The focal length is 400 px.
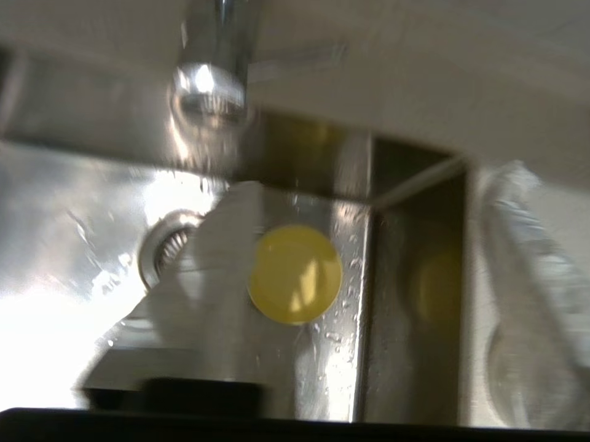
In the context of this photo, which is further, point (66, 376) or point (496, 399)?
point (66, 376)

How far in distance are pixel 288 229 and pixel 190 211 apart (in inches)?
5.05

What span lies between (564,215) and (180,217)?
451 millimetres

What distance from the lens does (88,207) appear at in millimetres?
505

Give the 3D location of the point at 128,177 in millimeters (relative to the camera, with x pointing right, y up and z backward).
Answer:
(-207, 54, -515)

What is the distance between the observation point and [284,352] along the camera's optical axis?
52.1cm

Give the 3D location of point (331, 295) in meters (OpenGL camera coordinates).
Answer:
(0.049, -0.098, -0.520)

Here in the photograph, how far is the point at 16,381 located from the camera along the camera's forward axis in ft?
1.518

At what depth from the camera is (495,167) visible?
385mm

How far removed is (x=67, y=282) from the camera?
490 millimetres

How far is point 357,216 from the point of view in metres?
0.570

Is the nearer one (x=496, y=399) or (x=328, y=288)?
(x=496, y=399)

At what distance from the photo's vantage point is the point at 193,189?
529 mm

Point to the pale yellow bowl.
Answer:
(295, 274)

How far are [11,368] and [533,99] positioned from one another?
64.5cm

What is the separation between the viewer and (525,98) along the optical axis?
406 mm

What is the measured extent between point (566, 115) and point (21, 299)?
651mm
